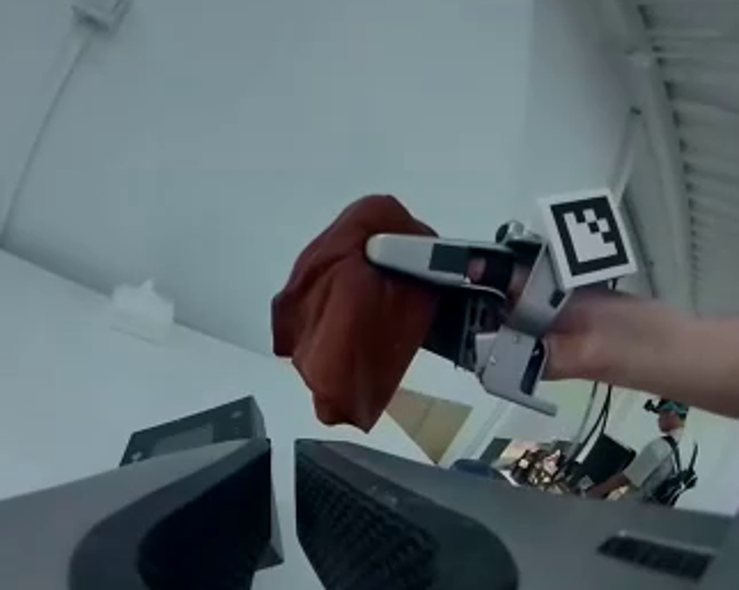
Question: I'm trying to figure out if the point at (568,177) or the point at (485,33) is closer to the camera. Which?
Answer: point at (485,33)

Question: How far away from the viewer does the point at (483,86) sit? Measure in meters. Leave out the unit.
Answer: 0.925

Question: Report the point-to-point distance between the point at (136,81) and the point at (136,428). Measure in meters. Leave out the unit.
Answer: 0.600

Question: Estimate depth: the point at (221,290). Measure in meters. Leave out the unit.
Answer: 0.689

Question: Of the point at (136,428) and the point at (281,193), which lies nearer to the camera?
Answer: point at (136,428)

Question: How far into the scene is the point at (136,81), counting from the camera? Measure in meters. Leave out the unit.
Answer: 0.473

